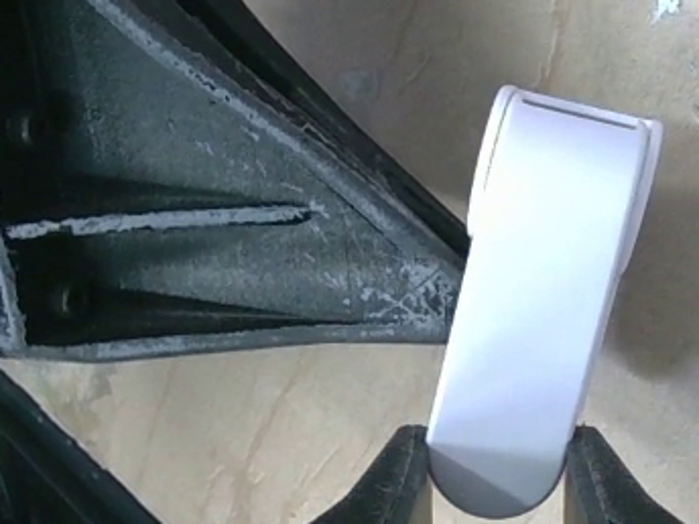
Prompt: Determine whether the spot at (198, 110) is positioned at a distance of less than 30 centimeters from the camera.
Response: Yes.

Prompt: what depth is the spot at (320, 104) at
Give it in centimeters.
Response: Looks like 16.4 centimeters.

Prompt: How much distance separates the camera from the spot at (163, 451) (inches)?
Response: Approximately 12.7 inches.

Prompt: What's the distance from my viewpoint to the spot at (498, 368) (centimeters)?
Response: 13.0 centimeters, roughly.

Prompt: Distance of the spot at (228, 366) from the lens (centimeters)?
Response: That's 28.6 centimeters.

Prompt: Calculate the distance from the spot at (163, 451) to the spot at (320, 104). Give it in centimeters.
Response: ~19.4 centimeters

